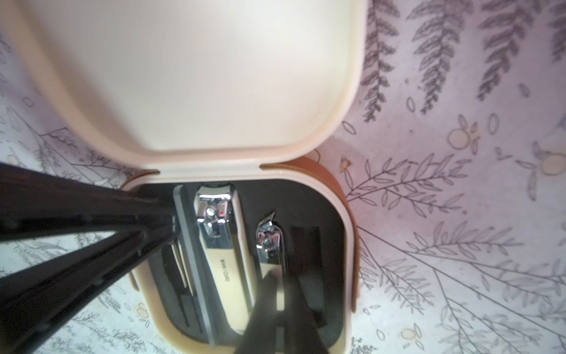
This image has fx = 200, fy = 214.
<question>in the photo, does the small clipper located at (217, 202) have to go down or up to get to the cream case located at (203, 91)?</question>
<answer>up</answer>
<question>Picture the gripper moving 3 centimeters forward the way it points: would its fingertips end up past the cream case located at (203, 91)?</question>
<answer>yes</answer>
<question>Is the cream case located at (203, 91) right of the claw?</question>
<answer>no</answer>
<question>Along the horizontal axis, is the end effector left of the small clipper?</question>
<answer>no</answer>
